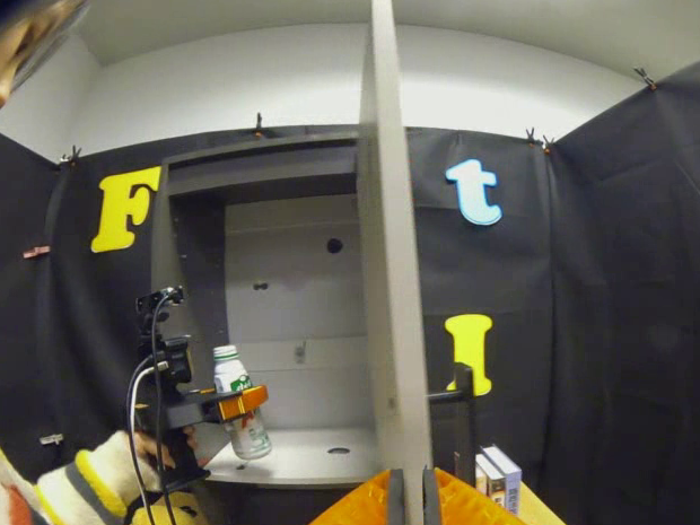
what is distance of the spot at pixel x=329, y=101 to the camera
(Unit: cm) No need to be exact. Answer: I'd say 114 centimeters.
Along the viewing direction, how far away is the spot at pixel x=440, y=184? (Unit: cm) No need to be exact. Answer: The depth is 101 centimeters.
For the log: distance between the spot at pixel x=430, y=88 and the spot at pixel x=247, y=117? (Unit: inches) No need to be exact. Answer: It's about 25 inches.
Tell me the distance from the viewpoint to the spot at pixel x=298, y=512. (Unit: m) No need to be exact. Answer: I'd estimate 0.57 meters.
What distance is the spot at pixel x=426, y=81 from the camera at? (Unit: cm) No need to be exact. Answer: Its depth is about 117 centimeters.
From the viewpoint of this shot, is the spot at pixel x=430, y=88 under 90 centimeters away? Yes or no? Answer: No
